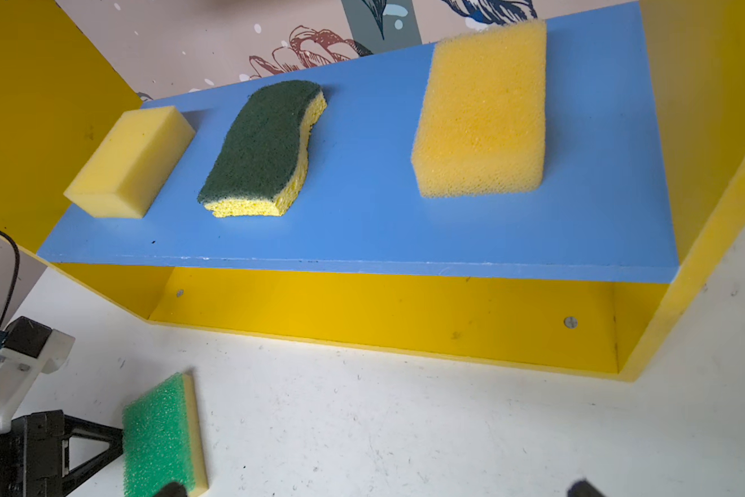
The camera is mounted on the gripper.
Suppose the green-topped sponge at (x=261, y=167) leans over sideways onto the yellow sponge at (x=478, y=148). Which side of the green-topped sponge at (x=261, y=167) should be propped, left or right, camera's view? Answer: right
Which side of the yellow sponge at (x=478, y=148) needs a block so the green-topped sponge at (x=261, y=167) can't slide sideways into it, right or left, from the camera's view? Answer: left
